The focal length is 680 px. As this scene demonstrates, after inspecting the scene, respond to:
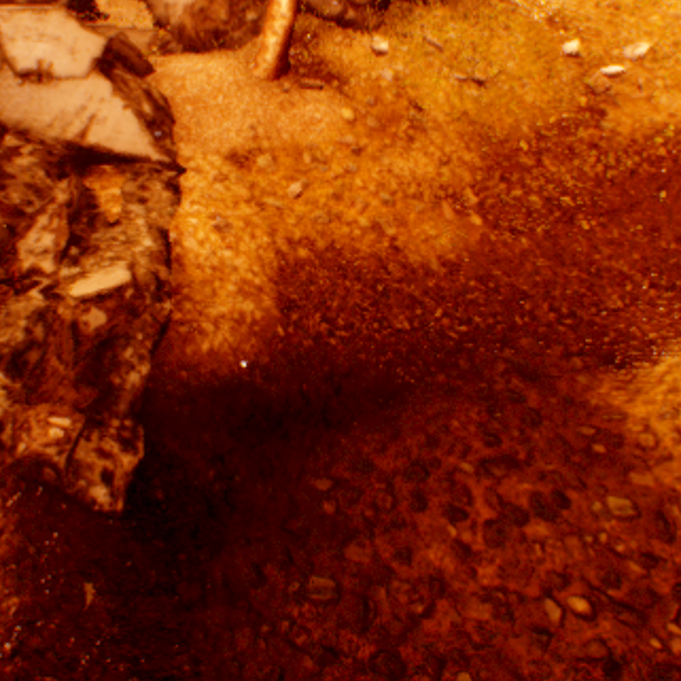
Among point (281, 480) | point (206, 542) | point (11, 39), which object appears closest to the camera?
point (206, 542)

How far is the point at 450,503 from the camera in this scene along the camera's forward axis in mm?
7538

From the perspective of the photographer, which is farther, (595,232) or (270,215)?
(595,232)

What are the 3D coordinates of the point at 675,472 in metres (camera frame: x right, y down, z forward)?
(3.79, 1.44, 8.00)

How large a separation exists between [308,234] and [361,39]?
3866mm

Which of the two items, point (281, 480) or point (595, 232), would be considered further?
point (595, 232)

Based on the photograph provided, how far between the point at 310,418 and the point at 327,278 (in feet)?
6.19

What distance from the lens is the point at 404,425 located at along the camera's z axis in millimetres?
8150

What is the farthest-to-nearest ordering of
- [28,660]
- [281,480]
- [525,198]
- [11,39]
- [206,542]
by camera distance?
[525,198]
[11,39]
[281,480]
[206,542]
[28,660]

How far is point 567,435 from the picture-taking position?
848 cm

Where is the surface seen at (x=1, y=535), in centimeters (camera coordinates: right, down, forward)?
(-282, 159, 576)

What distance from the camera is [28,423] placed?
6.29 metres

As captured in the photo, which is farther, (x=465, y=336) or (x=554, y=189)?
(x=554, y=189)

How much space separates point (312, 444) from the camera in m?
7.88

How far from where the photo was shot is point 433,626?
654 centimetres

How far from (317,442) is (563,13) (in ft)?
29.1

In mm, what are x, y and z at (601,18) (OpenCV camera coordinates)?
(4666, -5800, 11733)

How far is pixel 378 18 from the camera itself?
10.7m

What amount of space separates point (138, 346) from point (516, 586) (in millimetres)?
4502

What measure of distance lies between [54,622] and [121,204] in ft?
15.7

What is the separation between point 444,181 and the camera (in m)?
9.91

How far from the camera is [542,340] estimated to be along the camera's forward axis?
9.57m

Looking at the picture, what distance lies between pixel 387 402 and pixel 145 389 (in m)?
2.84
